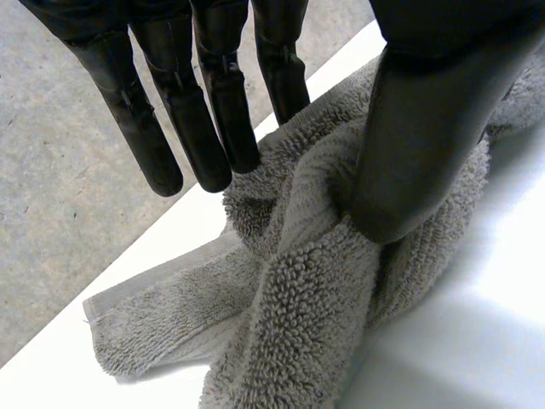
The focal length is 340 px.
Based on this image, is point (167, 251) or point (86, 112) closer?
point (167, 251)

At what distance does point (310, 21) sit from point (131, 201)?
584 millimetres

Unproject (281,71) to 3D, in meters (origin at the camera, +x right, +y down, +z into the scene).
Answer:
(0.004, -0.062, 0.152)

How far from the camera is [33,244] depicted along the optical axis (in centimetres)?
51.3

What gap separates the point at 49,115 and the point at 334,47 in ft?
2.116

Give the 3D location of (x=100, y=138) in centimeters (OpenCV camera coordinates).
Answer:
(-29.1, -11.6, 56.1)

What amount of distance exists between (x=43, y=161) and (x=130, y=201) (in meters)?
0.143

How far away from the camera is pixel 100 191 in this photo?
56.1cm

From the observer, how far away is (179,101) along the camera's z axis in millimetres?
133

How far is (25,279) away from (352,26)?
900mm

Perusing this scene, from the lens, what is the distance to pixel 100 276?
1.794ft

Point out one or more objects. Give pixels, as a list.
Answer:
- towel (298, 324)

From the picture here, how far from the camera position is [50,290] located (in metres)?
0.525

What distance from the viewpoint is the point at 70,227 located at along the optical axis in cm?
53.9

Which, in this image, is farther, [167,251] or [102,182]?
[102,182]

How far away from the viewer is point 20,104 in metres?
0.503

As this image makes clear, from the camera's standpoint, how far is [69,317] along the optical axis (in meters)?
0.486
